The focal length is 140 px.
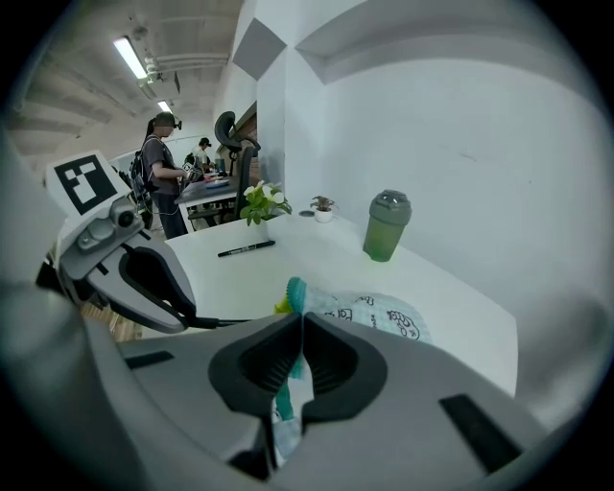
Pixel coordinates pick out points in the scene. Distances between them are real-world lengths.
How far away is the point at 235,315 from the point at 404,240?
51.8 cm

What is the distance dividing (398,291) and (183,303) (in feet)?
1.077

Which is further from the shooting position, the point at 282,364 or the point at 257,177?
the point at 257,177

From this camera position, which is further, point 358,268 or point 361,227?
point 361,227

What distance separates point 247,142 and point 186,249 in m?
0.646

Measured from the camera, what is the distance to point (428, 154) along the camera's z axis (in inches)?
11.72

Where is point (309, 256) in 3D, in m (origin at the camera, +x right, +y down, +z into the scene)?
(0.005, 0.032, 0.331)

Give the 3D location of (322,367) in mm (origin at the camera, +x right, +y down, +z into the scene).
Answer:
(10, 83, 78)

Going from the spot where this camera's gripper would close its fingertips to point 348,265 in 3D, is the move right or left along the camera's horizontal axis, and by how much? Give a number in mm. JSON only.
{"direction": "right", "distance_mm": 98}

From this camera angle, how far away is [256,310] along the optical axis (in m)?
0.209

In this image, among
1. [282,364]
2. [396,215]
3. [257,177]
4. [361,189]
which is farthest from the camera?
[257,177]

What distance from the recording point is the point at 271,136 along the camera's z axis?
24.24 inches

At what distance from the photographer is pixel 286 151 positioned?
0.559 m

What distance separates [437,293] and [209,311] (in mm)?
427

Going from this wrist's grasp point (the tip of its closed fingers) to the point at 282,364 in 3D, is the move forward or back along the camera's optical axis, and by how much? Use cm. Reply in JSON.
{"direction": "back", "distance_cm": 2.8}

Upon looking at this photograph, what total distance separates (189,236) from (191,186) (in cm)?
158.5

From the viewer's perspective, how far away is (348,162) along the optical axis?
1.750ft

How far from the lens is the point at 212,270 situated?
27.4 cm

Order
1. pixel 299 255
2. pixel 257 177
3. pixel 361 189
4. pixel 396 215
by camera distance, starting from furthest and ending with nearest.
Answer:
pixel 257 177 → pixel 361 189 → pixel 299 255 → pixel 396 215

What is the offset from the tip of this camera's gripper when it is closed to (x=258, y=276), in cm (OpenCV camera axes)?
(-8.7, 1.3, 16.4)

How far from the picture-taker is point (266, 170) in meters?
0.776

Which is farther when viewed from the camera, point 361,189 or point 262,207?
point 361,189

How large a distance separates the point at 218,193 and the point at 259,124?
630mm

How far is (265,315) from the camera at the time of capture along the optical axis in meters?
0.203

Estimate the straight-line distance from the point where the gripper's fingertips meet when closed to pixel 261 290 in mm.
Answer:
159

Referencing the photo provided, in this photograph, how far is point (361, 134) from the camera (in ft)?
1.455

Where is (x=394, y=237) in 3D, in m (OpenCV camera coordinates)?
(0.186, -0.011, 0.280)
